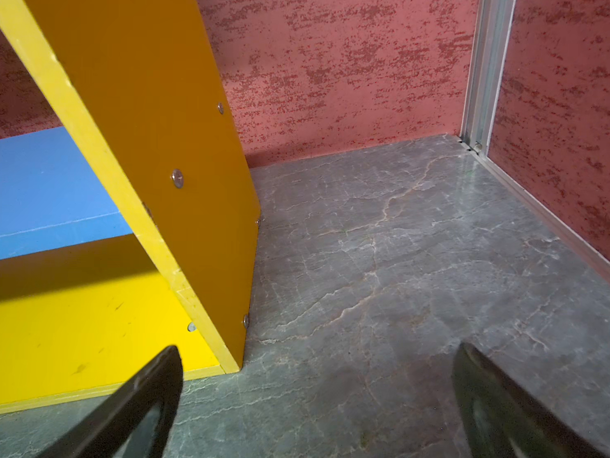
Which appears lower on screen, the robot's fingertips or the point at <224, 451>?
In the frame, the point at <224, 451> appears lower than the robot's fingertips.
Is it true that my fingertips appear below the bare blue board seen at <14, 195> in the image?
Yes.
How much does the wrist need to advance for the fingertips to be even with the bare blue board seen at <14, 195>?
Something like 8.5 cm.
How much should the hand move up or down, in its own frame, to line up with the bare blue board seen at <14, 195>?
It's 2.0 cm up.
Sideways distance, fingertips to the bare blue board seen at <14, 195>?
17.7 cm to the left, roughly.
